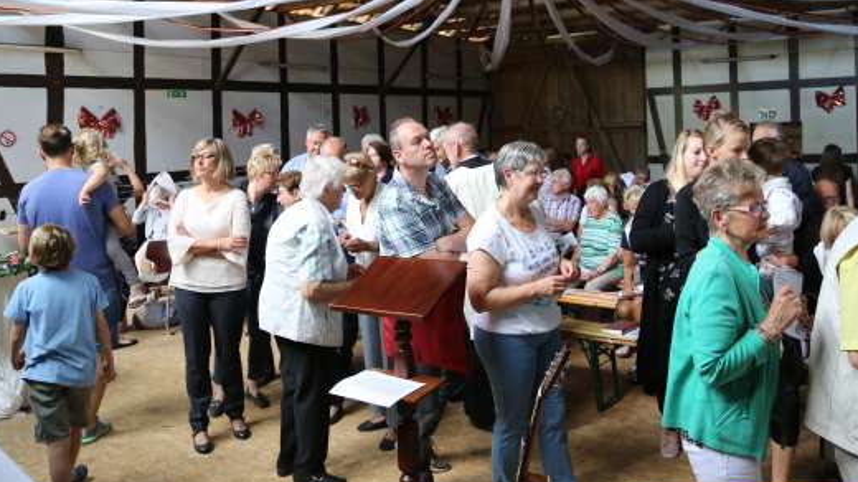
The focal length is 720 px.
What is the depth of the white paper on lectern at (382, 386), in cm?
231.4
